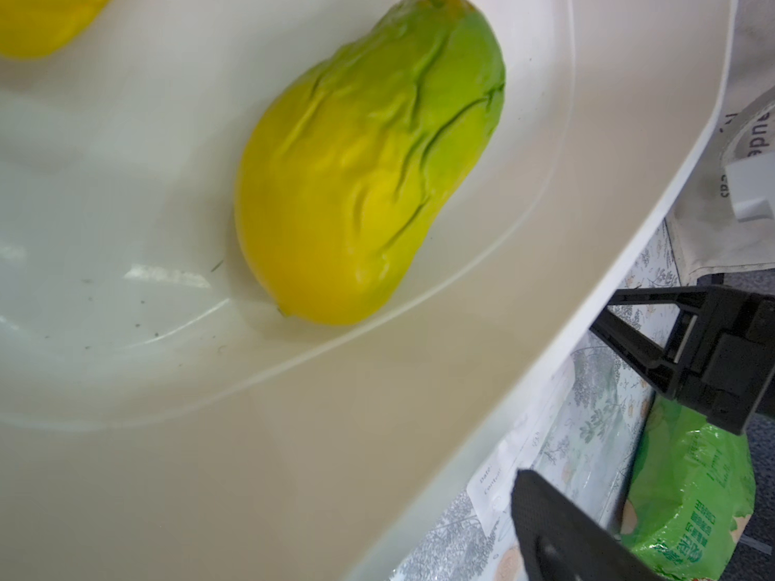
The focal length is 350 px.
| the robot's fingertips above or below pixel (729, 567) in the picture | above |
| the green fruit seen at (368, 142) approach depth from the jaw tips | 2.8 cm |
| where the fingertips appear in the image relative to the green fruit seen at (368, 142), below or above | below |
